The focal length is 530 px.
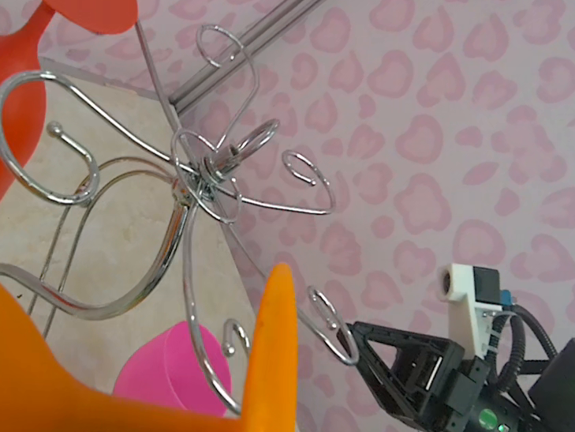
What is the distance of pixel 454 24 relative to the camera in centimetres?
82.4

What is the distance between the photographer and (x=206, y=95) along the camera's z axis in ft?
3.29

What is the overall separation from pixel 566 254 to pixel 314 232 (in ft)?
1.21

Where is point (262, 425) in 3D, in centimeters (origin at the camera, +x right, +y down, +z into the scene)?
(-0.5, 3.4, 9.5)

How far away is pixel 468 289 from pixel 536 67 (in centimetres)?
42.9

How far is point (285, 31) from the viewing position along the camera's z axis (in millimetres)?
936

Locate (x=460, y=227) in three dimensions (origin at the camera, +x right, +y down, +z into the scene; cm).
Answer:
(25.1, 1.5, 82.6)

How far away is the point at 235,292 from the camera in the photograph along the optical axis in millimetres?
866

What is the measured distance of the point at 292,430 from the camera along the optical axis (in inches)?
4.78

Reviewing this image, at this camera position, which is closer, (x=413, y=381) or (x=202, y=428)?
(x=202, y=428)

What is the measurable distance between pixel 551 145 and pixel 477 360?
441 mm

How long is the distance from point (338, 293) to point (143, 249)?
0.34 metres

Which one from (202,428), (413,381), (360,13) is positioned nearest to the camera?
(202,428)

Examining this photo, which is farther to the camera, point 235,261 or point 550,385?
point 235,261

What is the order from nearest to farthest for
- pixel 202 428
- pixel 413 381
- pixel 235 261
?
1. pixel 202 428
2. pixel 413 381
3. pixel 235 261

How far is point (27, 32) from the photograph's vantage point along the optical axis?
0.27 metres

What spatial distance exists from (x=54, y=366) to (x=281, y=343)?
1.86 inches

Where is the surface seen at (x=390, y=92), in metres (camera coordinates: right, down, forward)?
(0.159, -0.186, 0.865)

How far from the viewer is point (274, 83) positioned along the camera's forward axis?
95.0cm

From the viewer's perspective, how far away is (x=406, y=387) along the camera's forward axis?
459 millimetres

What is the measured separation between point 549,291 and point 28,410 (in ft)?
2.60

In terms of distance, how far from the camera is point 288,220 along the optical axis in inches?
37.11
